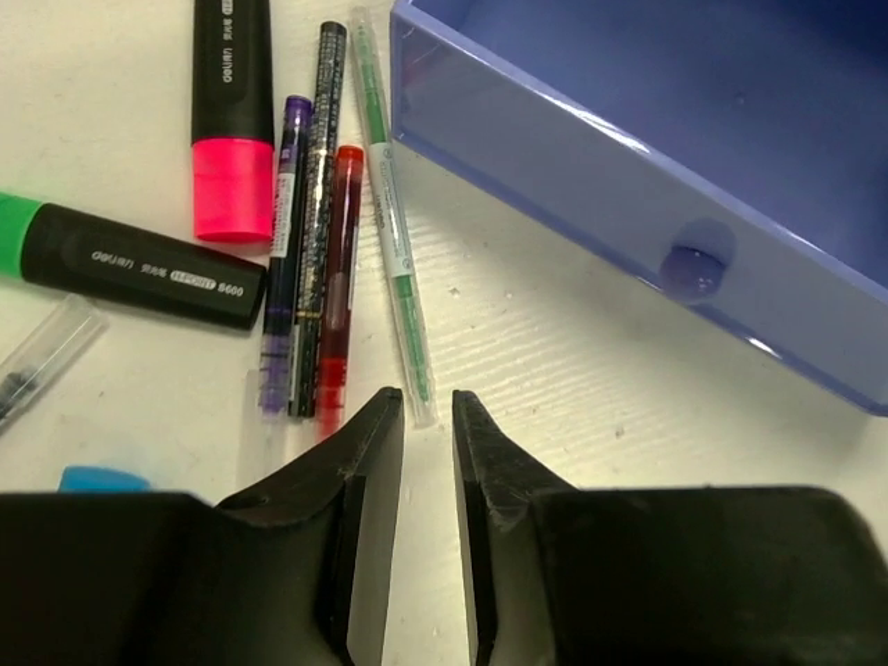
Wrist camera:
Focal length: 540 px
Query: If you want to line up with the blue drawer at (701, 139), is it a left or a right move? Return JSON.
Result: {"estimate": "right"}
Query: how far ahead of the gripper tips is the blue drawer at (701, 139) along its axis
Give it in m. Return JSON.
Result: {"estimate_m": 0.115}
